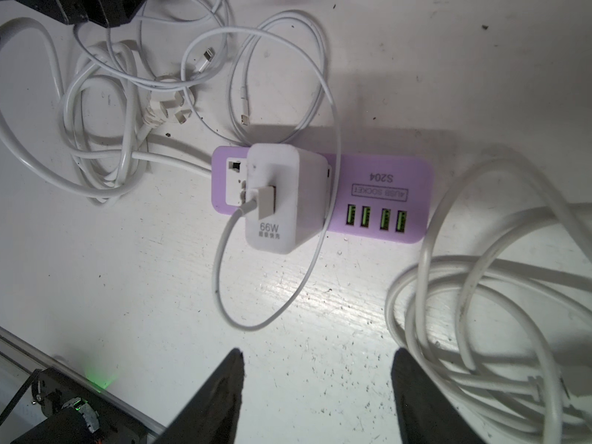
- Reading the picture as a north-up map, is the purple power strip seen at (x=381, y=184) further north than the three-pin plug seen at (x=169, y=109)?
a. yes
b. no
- b
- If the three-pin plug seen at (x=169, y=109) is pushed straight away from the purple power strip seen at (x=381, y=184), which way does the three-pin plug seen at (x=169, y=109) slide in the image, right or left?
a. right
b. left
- b
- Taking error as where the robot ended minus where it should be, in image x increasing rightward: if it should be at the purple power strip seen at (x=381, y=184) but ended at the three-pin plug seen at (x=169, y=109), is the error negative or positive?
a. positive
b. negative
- b
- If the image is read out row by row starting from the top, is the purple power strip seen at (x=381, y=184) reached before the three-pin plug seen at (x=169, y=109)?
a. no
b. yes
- a
